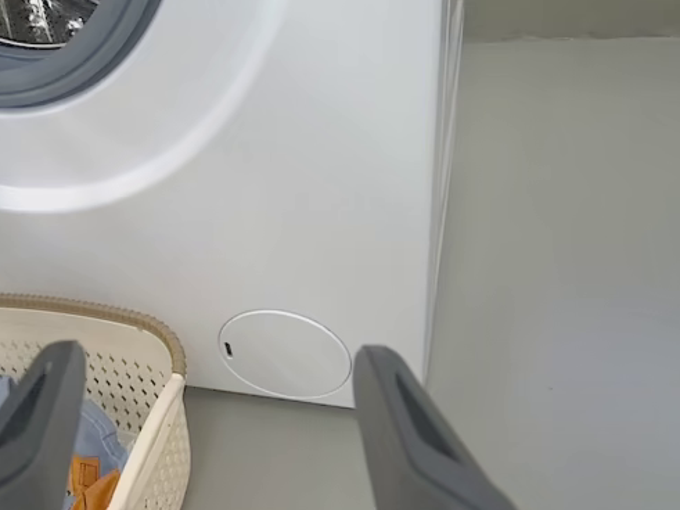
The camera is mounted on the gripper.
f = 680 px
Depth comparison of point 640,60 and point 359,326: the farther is point 640,60.
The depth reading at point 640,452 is 21.9 inches.
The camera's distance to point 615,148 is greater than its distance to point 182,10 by 19.1 inches.
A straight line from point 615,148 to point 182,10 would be 24.7 inches long.
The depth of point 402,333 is 19.3 inches.
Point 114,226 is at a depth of 18.8 inches.
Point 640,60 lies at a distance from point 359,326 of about 28.5 inches.
